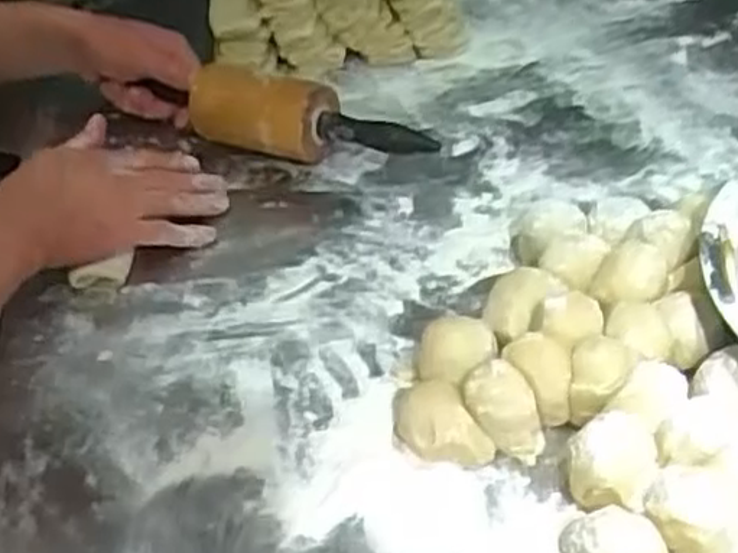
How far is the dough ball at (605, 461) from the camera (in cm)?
62.1
